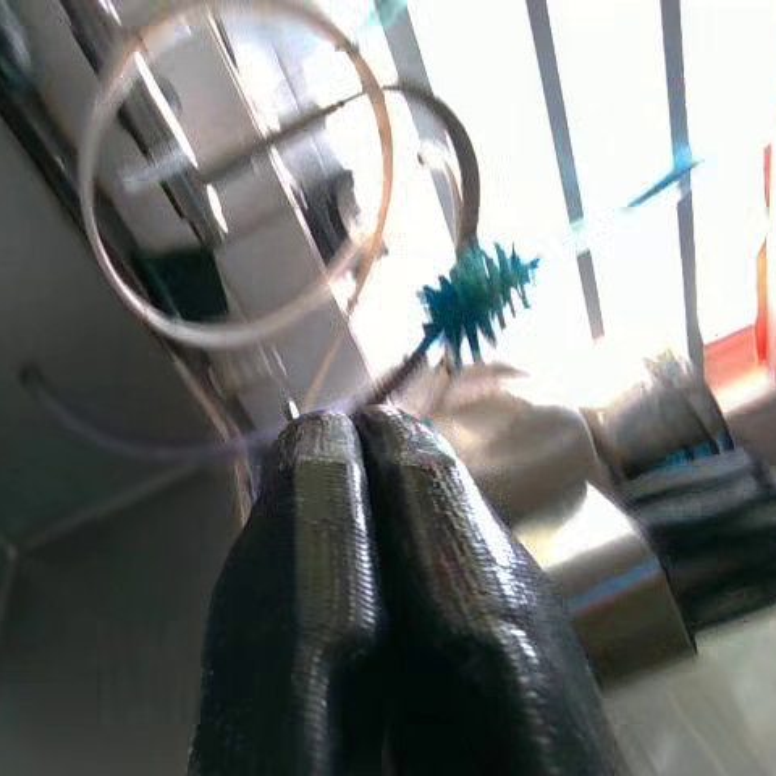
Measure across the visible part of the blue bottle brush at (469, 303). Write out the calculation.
Real size ≈ 7.7 cm
Edge pixels: (434, 344), (515, 251)
Size in pixels = √((515 - 434)² + (344 - 251)²) = 123 px
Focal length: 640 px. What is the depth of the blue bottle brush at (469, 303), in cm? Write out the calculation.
Distance = focal length × real size / size in pixels = 640 × 7.7 / 123 = 40.1 cm
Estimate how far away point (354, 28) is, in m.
0.463
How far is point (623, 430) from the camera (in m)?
0.538
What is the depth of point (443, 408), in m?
0.567
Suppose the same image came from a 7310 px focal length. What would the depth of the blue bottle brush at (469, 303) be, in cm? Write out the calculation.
Distance = focal length × real size / size in pixels = 7310 × 7.7 / 123 = 457.6 cm
